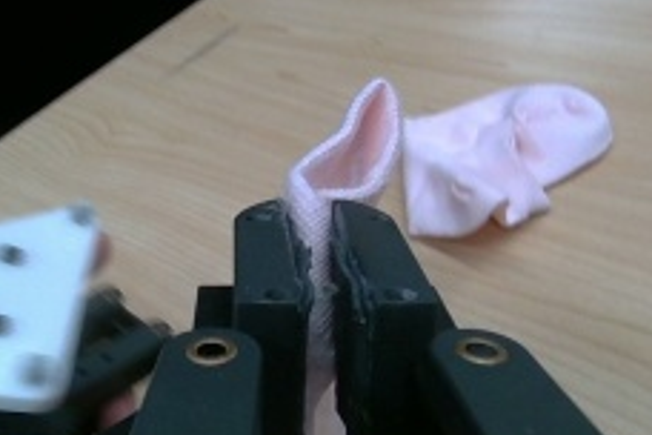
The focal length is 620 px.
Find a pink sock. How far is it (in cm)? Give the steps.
Position in the image: (499, 147)
Edges: (405, 178), (609, 137)
Size in pixels = √((609 − 405)² + (178 − 137)²) = 208 px
Actual size ≈ 10.3 cm
Depth = focal length × actual size / size in pixels = 620 × 10.3 / 208 = 30.7 cm
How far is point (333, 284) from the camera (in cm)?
9.5
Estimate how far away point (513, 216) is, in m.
0.28
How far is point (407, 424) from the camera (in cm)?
8.2
